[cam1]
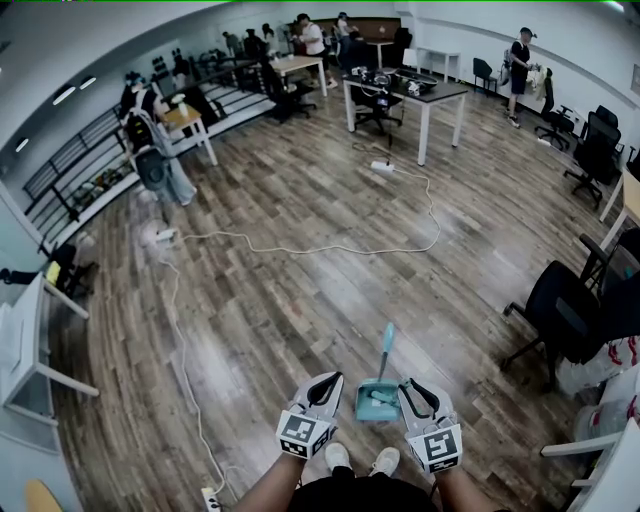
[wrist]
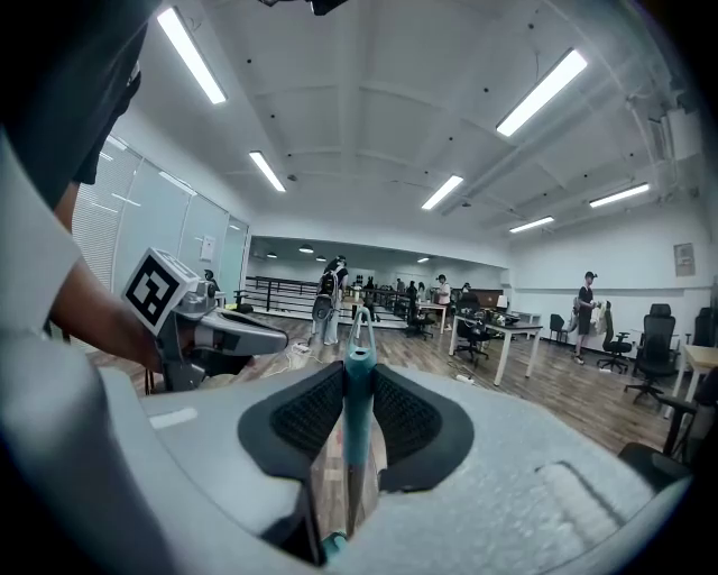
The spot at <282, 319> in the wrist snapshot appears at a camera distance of 3.94 metres.
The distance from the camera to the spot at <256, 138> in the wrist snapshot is 2.17 metres.
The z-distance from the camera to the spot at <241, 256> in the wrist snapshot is 3.88 metres.
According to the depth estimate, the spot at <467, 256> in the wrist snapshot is 4.43 metres from the camera.
